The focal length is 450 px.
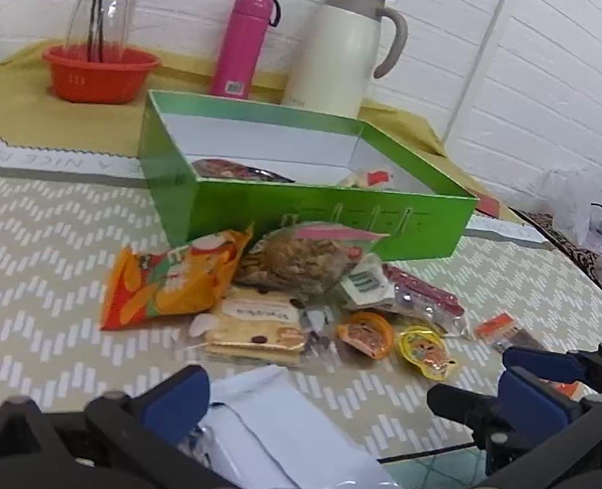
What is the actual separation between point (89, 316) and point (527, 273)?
449mm

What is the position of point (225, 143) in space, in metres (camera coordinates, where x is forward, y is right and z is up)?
(0.482, -0.085, 0.112)

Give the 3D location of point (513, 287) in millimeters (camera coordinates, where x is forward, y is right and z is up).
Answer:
(425, 221, -44)

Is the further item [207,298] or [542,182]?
[542,182]

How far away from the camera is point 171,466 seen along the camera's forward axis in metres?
0.068

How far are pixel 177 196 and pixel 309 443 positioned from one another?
0.631 feet

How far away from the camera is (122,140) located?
0.464 meters

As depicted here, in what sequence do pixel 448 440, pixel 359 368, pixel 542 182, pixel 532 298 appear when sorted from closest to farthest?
pixel 448 440, pixel 359 368, pixel 532 298, pixel 542 182

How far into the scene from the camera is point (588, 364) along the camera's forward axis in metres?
0.216

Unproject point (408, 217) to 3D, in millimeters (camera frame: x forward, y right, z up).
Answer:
(371, 91, 24)

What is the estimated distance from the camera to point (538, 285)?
1.478ft

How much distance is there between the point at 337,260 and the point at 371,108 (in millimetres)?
605

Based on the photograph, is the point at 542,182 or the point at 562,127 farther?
the point at 542,182

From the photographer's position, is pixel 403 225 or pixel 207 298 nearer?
pixel 207 298

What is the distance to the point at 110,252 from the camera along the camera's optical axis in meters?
0.292

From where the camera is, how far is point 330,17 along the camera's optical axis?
636mm

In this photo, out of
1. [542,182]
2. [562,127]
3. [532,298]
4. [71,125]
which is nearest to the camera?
[532,298]

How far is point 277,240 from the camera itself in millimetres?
279

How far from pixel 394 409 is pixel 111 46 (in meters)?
0.597

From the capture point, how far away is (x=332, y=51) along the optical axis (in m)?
0.651

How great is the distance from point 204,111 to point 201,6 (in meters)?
0.340

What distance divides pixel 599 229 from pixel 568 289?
2.113 ft

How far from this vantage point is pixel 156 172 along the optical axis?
1.165ft
